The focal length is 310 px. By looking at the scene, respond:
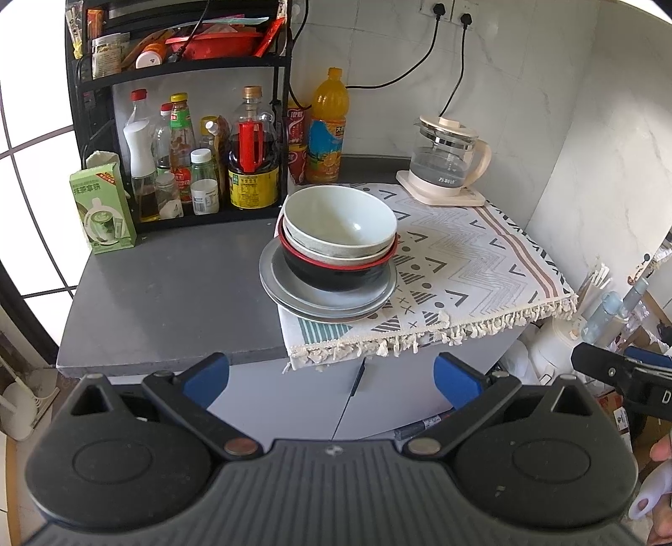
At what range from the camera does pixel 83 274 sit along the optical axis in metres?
0.442

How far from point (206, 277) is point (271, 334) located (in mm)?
156

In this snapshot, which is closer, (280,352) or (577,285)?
(280,352)

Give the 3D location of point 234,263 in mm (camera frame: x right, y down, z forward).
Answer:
(-165, -30, 509)

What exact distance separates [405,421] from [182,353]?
0.820m

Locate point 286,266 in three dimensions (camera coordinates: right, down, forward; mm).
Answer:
(-65, -20, 435)

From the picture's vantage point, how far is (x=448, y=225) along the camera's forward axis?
0.668 metres

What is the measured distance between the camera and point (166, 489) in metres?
0.042

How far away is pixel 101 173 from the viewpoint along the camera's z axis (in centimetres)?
38.7

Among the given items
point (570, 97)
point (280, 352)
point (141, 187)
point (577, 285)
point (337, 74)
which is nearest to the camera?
point (280, 352)

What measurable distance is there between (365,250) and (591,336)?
957 mm

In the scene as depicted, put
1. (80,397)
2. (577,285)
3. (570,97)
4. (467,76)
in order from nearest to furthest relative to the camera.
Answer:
(80,397) → (467,76) → (570,97) → (577,285)

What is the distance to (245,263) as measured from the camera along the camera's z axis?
1.682 ft

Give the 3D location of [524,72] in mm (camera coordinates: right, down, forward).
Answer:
(614, -665, 686)

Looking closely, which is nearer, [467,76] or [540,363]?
[467,76]

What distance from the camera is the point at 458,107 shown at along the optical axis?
75.1cm

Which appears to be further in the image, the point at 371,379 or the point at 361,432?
the point at 361,432

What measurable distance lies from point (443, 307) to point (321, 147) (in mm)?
437

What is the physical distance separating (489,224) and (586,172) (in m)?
0.687

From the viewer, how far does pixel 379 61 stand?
24.20 inches

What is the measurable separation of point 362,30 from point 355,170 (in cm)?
37.6

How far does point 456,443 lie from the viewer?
60mm

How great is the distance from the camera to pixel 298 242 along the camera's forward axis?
1.248ft
